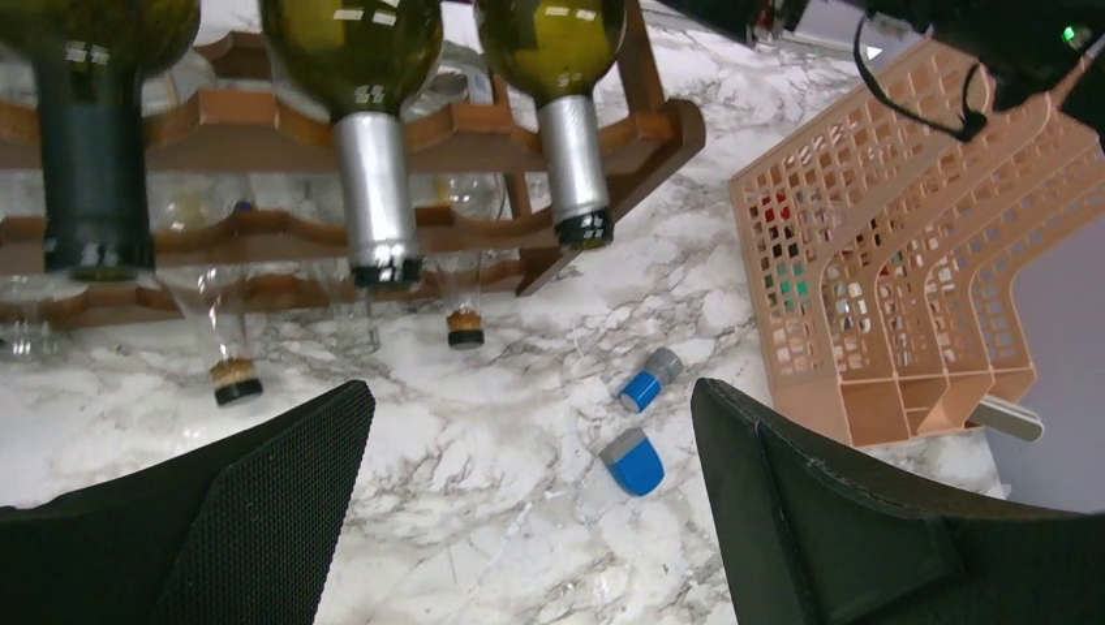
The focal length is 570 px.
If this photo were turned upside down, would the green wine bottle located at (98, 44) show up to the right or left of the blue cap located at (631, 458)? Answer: Right
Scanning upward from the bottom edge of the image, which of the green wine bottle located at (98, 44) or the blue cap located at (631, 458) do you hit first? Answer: The blue cap
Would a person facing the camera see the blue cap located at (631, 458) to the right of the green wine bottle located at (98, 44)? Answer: No
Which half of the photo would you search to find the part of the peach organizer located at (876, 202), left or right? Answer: Right
